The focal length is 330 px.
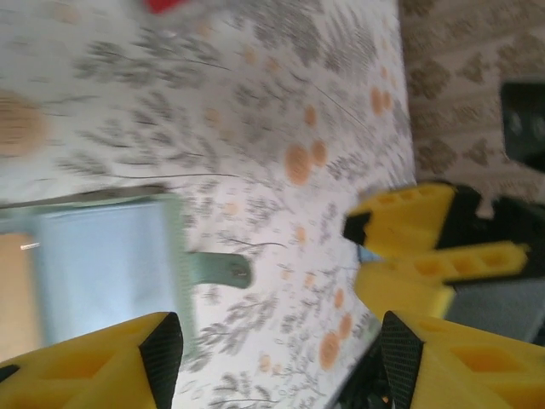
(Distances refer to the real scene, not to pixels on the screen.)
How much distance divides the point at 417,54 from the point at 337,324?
49.7 cm

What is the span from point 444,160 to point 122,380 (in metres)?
0.655

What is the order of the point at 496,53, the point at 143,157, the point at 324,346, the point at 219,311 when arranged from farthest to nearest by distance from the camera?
the point at 496,53, the point at 324,346, the point at 219,311, the point at 143,157

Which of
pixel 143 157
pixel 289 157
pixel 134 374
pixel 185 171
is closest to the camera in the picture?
pixel 134 374

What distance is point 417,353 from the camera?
71 millimetres

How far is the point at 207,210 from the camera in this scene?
0.764 ft

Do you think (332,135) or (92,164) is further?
(332,135)

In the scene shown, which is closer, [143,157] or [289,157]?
[143,157]

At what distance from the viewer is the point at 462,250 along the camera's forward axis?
5.23 inches

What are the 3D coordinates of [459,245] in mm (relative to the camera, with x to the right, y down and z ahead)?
(108, 24, 193)

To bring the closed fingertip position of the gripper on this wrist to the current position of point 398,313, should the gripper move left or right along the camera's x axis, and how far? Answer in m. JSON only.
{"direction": "right", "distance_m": 0.030}

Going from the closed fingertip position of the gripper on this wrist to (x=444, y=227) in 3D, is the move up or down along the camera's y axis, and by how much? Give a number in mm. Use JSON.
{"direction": "up", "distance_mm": 21}

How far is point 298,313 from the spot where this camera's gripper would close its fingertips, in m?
0.232

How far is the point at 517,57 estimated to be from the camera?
0.506m

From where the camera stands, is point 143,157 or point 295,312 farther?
point 295,312

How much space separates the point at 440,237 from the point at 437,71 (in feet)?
1.639

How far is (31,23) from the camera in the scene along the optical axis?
15.4cm

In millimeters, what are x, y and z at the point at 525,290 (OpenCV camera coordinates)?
(85, 29, 111)

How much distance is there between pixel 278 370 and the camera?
0.290m

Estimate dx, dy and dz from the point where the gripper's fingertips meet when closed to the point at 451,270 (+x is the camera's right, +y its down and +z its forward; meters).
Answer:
(0.064, -0.010, 0.030)

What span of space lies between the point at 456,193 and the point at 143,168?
0.592 ft

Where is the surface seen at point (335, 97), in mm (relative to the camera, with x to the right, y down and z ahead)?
(69, -122, 376)

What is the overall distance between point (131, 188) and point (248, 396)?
0.611 feet

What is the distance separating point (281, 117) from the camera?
29.9 centimetres

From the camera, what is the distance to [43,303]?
155 mm

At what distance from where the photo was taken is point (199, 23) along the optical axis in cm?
23.0

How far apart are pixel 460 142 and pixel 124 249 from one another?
59.0cm
